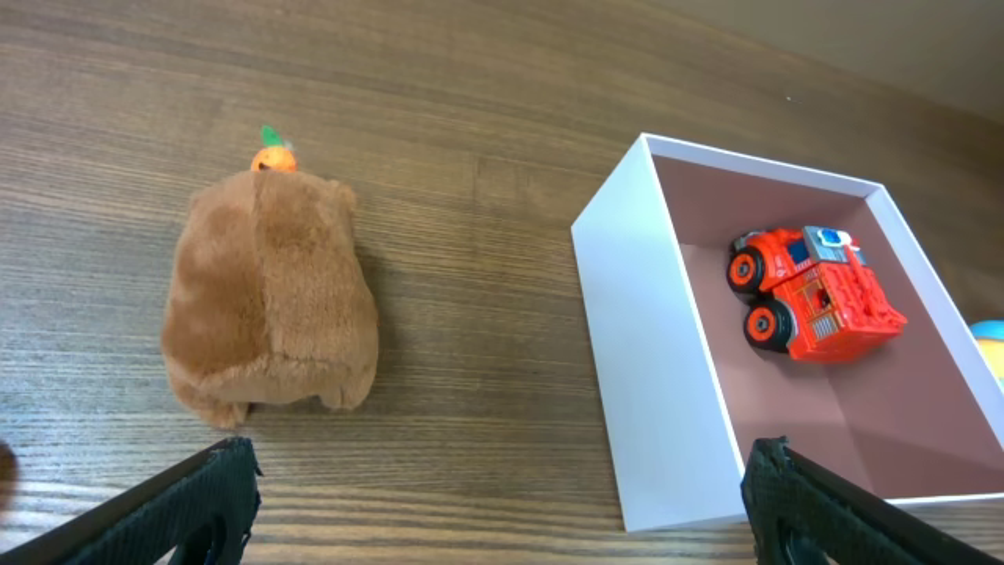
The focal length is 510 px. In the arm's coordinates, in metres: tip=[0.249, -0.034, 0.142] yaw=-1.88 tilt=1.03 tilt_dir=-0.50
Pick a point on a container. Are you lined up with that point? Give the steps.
Container: at (659, 377)
Going straight down, the gripper lands at: (388, 534)
Gap right in the picture ≈ 0.108 m
Gap up in the picture ≈ 0.065 m
Picture right, in the arm's axes = (cos(yaw), sin(yaw)) = (cos(-1.88), sin(-1.88)) = (-0.304, -0.953)
Picture up, in the arm's axes = (-sin(yaw), cos(yaw)) = (0.953, -0.304)
Move = gap right × picture right + gap up × picture up = 0.108 × (-0.304, -0.953) + 0.065 × (0.953, -0.304) = (0.029, -0.123) m
Target = tip + move = (0.249, -0.034) + (0.029, -0.123) = (0.278, -0.157) m
Length of the move = √(0.029² + (-0.123)²) = 0.126 m
Lined up (within 0.02 m)? 0.126 ≥ 0.02, so no
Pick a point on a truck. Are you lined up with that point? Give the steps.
Truck: at (810, 294)
Going straight down, the gripper lands at: (388, 534)
Gap right in the picture ≈ 0.232 m
Gap up in the picture ≈ 0.137 m
Picture right, in the arm's axes = (cos(yaw), sin(yaw)) = (cos(-1.88), sin(-1.88)) = (-0.304, -0.953)
Picture up, in the arm's axes = (-sin(yaw), cos(yaw)) = (0.953, -0.304)
Move = gap right × picture right + gap up × picture up = 0.232 × (-0.304, -0.953) + 0.137 × (0.953, -0.304) = (0.060, -0.263) m
Target = tip + move = (0.249, -0.034) + (0.060, -0.263) = (0.309, -0.297) m
Length of the move = √(0.060² + (-0.263)²) = 0.270 m
Lined up (within 0.02 m)? 0.270 ≥ 0.02, so no
